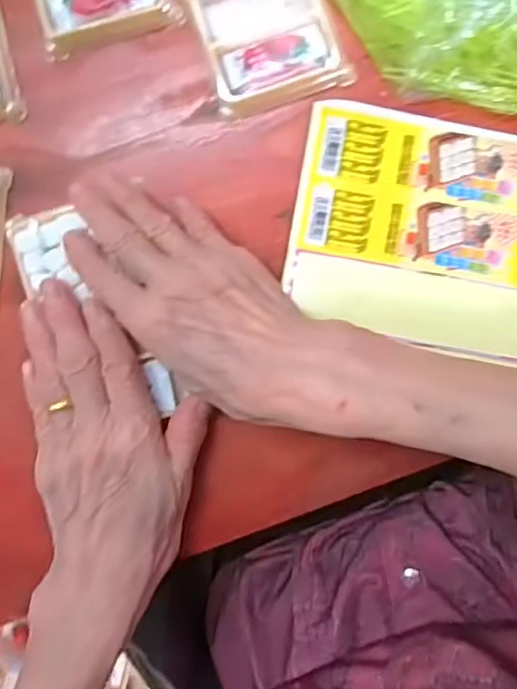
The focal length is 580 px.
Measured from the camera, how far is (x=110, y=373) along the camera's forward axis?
1.064 ft

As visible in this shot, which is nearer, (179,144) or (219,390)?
(219,390)

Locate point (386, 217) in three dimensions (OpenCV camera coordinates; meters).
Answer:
(0.072, -0.072, 0.316)

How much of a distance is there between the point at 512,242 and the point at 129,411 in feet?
0.735

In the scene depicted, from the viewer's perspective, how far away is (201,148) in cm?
32.7

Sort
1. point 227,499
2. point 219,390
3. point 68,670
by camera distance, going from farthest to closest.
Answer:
point 227,499 > point 68,670 > point 219,390

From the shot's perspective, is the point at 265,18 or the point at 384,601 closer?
the point at 265,18

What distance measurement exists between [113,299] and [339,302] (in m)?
0.117

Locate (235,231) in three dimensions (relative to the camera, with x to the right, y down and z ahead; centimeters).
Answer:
(-1.2, -6.5, 32.9)

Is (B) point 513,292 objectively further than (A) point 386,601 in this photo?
No

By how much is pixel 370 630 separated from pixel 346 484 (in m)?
0.089

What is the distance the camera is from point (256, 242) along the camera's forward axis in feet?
1.076

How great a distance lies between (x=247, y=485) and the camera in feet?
1.149

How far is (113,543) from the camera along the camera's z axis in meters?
0.318

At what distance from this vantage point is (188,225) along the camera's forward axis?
0.314 metres

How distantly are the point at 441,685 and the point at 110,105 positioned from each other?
0.344m

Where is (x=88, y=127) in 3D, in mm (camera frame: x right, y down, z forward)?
(-97, -128, 338)

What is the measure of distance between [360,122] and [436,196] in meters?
0.060

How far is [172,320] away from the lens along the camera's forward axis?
0.936 feet

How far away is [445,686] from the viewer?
0.292 metres

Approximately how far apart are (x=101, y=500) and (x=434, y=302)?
197 mm

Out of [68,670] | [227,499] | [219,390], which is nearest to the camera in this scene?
[219,390]

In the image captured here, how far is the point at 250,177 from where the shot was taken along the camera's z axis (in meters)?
0.327
